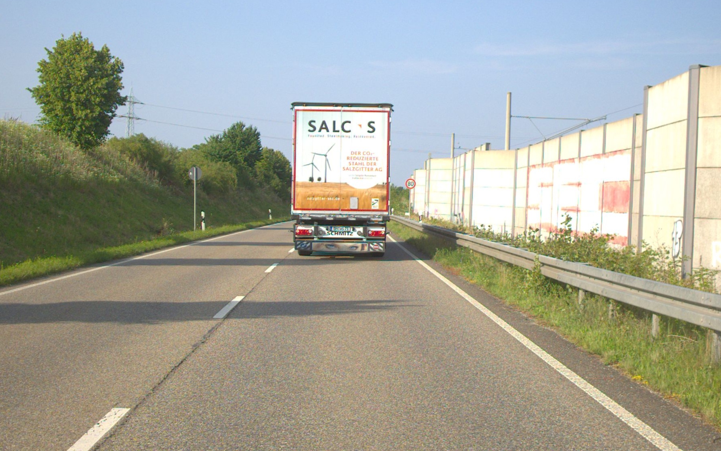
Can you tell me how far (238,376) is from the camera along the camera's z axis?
11.9 meters

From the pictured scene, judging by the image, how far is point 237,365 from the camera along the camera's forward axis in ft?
41.6

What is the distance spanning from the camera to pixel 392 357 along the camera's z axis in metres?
13.5

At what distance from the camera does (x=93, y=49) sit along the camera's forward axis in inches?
2860

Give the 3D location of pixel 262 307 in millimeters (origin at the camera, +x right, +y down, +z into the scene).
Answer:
(-1380, 1145, 19534)

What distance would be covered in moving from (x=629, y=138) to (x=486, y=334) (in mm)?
31021

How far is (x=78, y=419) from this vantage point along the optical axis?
30.8 ft

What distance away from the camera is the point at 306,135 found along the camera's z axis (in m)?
35.0

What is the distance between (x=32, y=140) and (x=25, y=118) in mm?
5853

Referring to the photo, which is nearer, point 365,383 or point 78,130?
point 365,383

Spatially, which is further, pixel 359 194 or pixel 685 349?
pixel 359 194

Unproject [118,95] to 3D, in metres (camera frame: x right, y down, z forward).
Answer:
(-12.60, -6.73, 72.25)

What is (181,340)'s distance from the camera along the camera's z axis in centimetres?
1474

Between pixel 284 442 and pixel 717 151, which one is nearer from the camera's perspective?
pixel 284 442

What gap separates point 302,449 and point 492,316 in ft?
34.4

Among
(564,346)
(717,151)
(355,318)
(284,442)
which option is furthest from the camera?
(717,151)

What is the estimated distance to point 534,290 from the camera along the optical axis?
72.9 feet

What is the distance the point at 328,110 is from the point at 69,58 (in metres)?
40.2

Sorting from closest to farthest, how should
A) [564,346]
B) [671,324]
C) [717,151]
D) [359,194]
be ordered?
[671,324] < [564,346] < [717,151] < [359,194]

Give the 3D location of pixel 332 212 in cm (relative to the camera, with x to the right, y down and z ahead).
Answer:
(-71, -32, 3493)

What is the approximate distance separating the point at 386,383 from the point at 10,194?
3289 cm

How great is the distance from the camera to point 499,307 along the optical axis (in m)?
20.4

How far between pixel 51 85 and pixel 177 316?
56529 millimetres
